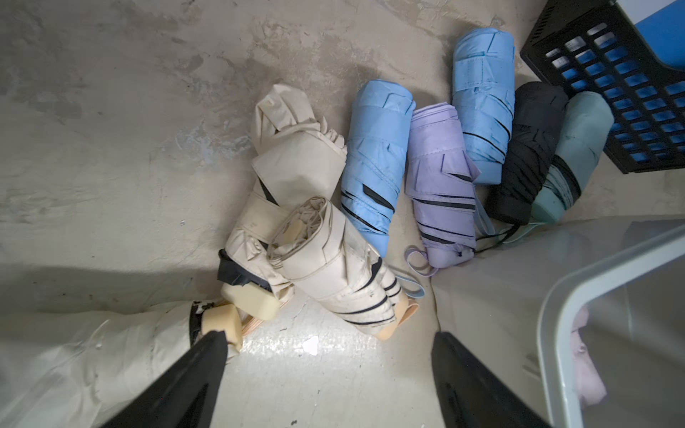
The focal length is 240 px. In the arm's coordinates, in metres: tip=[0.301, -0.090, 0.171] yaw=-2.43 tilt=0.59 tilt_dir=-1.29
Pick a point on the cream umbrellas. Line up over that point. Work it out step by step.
Cream umbrellas: pixel (326, 259)
Where the gripper would land: (302, 291)
Offset right in the image ≈ 0.013 m
Offset up in the image ≈ 0.023 m
Image right, in the arm's axes = (cos(yaw), sin(yaw)) = (cos(-2.43), sin(-2.43)) = (-0.757, -0.653)
Image up, in the arm's axes = (-sin(yaw), cos(yaw)) = (0.653, -0.757)
Move = offset right × image right + offset up × image up = 0.013 × (-0.757, -0.653) + 0.023 × (0.653, -0.757) = (0.005, -0.026) m
Target = tip + move = (0.301, -0.090) + (0.005, -0.026) = (0.306, -0.116) m
Distance to move = √(0.005² + (-0.026)²) = 0.026 m
Already lined up (within 0.02 m)? 0.026 ≥ 0.02, so no
